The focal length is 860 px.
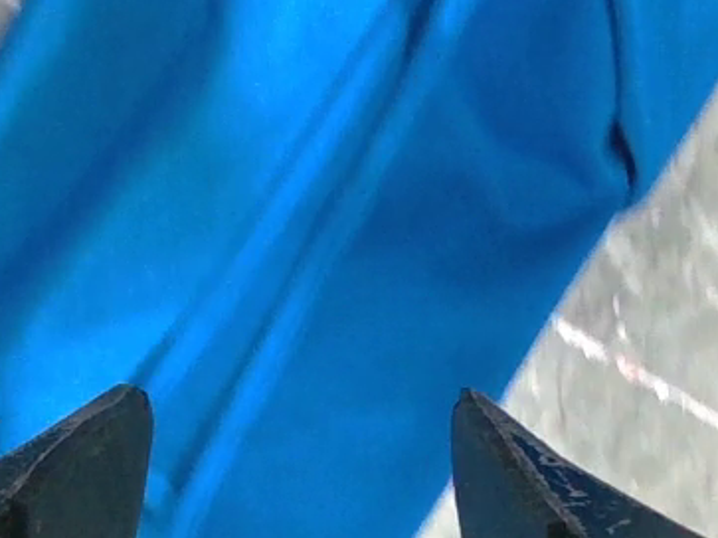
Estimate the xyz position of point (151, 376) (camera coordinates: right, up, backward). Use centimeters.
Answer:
(-5.8, -3.0, -23.5)

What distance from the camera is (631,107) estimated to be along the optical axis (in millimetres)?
241

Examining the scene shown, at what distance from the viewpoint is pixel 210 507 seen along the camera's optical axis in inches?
9.25

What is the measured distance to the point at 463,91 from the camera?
0.781 ft

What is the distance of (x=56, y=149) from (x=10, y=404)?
0.071m

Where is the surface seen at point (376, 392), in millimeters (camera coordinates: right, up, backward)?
(5, -35, -241)

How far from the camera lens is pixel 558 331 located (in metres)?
0.264

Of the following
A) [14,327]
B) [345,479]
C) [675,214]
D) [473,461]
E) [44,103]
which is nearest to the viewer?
[473,461]

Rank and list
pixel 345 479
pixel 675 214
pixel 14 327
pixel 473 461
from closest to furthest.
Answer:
1. pixel 473 461
2. pixel 14 327
3. pixel 345 479
4. pixel 675 214

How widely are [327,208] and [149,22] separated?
0.218ft

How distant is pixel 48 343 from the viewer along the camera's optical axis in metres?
0.226

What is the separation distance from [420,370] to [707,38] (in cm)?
12.5

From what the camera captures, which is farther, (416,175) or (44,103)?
(416,175)

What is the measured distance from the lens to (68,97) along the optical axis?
0.203 metres

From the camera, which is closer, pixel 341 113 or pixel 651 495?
pixel 341 113

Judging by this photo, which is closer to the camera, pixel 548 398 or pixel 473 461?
pixel 473 461

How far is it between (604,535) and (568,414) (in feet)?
0.627

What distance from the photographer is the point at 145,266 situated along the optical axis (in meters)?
0.229

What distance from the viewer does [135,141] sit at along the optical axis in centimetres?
22.0

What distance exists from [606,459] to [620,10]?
137 mm

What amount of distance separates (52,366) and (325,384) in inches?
2.94

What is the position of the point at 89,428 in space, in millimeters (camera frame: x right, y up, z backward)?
(-37, -22, -116)

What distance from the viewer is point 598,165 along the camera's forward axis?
0.243 meters
